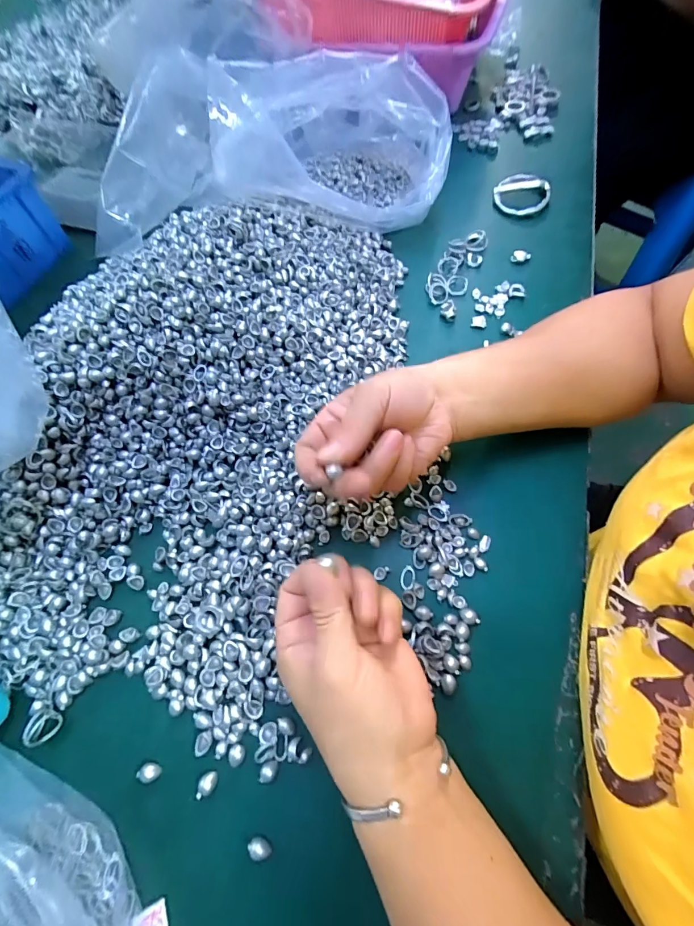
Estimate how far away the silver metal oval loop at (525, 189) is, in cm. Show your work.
Endpoints: (492, 196), (550, 196)
Physical size: about 6.4 cm
Size in pixels = 550 - 492 = 58 px
Focal length: about 400 px
Depth = focal length * physical size / size in pixels = 400 * 6.4 / 58 = 44.1 cm
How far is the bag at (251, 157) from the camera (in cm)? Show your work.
Endpoints: (104, 164), (451, 134)
Physical size: about 35.8 cm
Size in pixels = sqrt((451 - 104)^2 + (164 - 134)^2) = 348 px
Depth = focal length * physical size / size in pixels = 400 * 35.8 / 348 = 41.1 cm
